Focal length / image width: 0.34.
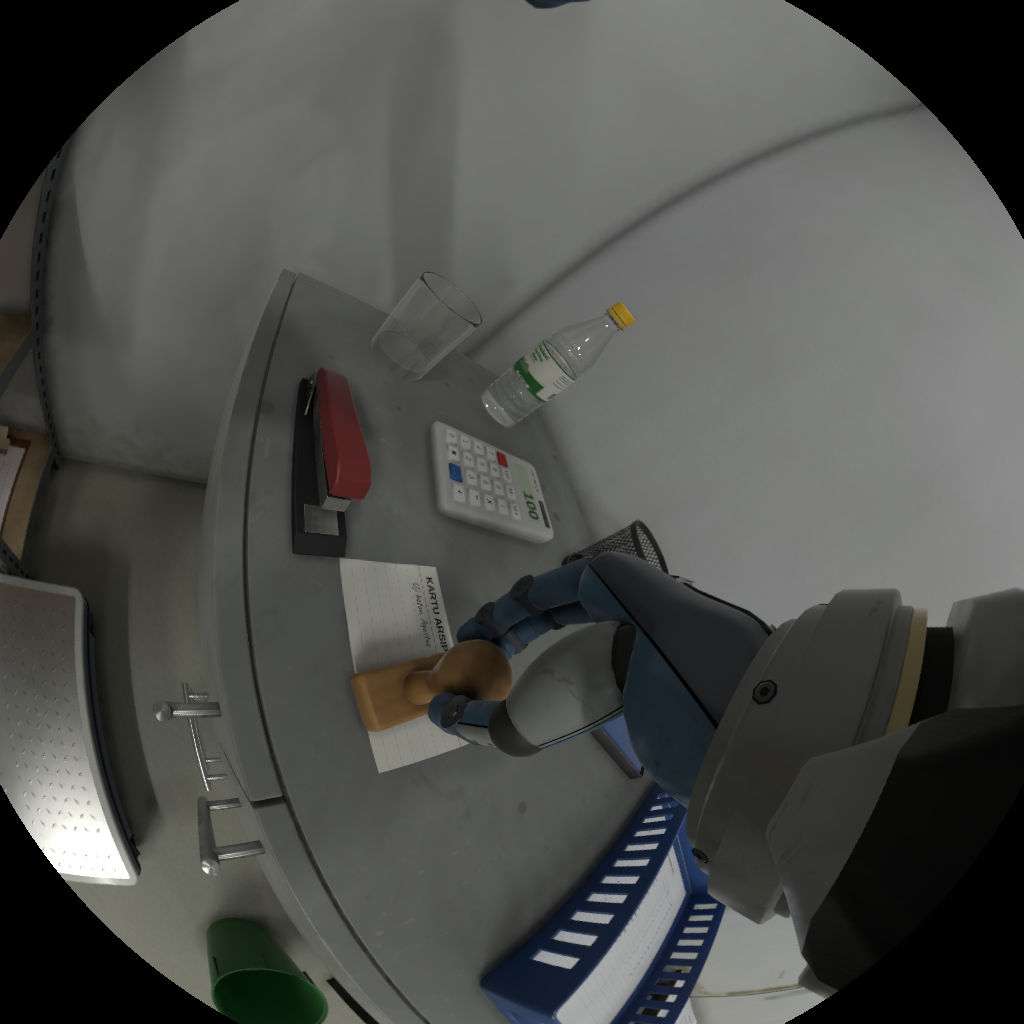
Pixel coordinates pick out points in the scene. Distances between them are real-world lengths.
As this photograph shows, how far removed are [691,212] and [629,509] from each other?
58.9cm

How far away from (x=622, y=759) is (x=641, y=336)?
574 mm

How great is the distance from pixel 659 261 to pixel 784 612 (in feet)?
1.915

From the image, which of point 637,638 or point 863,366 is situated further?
point 863,366

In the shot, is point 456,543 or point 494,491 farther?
point 494,491

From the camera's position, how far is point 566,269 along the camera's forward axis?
0.583 meters

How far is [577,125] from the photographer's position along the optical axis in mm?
298

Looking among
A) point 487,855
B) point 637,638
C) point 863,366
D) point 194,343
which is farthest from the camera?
point 194,343

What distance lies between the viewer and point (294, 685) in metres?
0.135

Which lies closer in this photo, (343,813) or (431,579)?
(343,813)

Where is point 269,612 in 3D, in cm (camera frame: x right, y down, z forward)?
(-12.3, 5.1, 14.3)

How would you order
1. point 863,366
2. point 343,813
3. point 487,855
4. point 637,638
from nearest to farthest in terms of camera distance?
point 637,638, point 343,813, point 487,855, point 863,366

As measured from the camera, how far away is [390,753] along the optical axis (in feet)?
0.497

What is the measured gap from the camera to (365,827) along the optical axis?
4.52 inches

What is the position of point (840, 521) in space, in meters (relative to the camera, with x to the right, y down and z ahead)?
(0.391, 0.011, 0.285)

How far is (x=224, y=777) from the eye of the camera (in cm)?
27.6

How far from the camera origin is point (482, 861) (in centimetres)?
14.1

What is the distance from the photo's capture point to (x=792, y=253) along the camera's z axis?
31.3 cm

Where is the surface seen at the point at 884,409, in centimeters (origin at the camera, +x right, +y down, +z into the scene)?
(47.0, -12.9, 24.5)

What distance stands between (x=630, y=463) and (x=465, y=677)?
42.1cm

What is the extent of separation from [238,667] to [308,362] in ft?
0.764

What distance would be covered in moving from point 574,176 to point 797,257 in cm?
39.1

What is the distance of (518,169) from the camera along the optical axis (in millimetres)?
369
